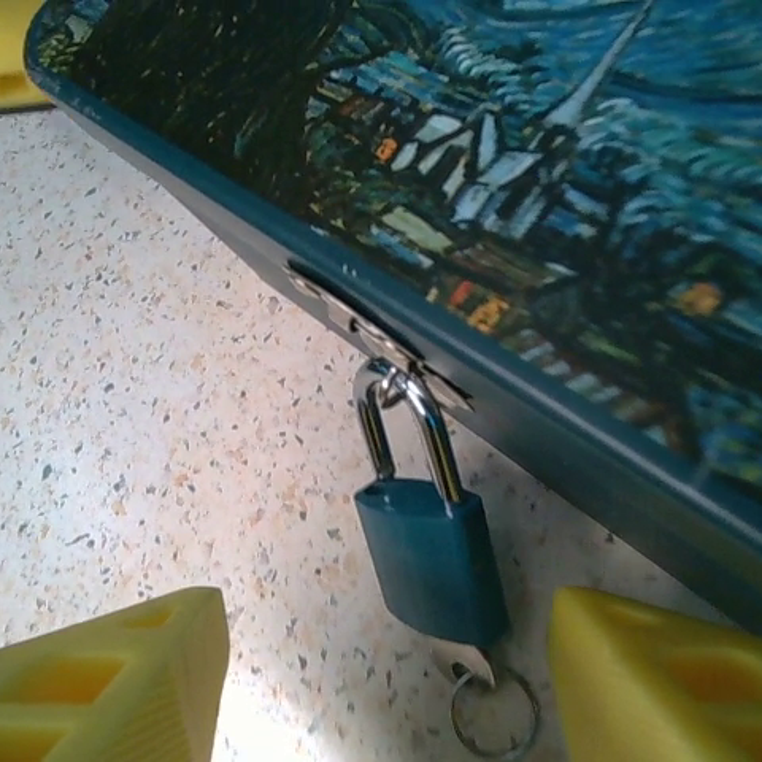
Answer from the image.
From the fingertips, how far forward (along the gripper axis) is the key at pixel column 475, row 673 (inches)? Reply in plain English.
The axial distance from the jaws to the key at pixel column 475, row 673 is 0.5in.
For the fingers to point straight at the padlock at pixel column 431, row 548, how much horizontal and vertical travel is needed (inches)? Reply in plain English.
Before approaching the padlock at pixel column 431, row 548, the arm must first move 0.3in to the right and 0.2in up.
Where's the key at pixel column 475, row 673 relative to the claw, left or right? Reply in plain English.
Measured against the claw, the key at pixel column 475, row 673 lies right.
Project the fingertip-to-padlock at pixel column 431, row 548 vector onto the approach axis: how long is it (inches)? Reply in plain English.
Counting only the direction the gripper points, the padlock at pixel column 431, row 548 is ahead of the jaw tips by 0.4in.
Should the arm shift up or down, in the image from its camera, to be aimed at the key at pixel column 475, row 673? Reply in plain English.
From the wrist cam's viewpoint, getting the tool on the key at pixel column 475, row 673 means going down.
